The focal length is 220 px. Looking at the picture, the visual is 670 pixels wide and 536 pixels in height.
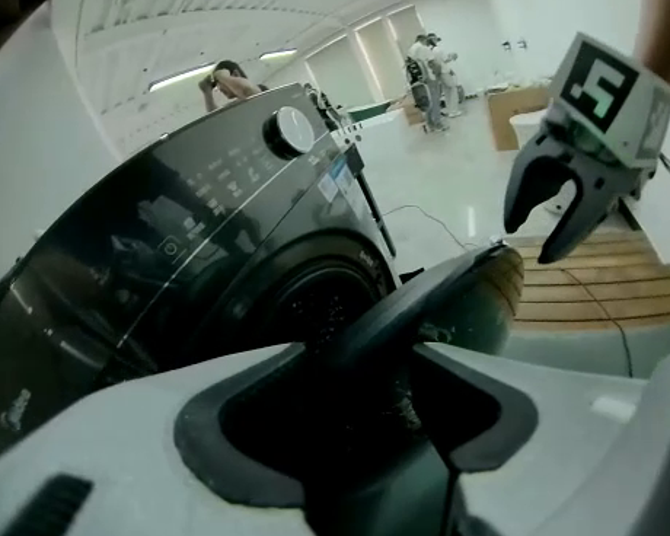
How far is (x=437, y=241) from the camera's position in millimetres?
1452

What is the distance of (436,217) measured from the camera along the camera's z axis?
1626 mm

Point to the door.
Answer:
(436, 305)

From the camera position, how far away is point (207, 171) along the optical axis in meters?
0.179

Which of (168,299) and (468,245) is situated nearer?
(168,299)

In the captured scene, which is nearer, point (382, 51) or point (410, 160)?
point (410, 160)

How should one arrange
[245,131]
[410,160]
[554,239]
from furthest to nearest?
[410,160]
[245,131]
[554,239]

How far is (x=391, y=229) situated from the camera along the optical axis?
5.899ft

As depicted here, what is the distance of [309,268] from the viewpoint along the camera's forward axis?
12.01 inches

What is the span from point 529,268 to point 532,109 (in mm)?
1898

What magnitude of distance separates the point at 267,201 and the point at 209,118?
0.344 feet

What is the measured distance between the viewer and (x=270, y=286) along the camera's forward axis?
0.815ft

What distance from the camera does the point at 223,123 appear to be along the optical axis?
185 millimetres

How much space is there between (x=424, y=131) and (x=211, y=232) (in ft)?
13.039

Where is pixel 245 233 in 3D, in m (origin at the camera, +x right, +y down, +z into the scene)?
(-0.090, -0.033, 0.213)

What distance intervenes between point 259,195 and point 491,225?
158.4 centimetres

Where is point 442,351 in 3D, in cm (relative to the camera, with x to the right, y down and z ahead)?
(4.2, 3.5, 8.0)

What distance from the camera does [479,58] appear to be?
7.963ft
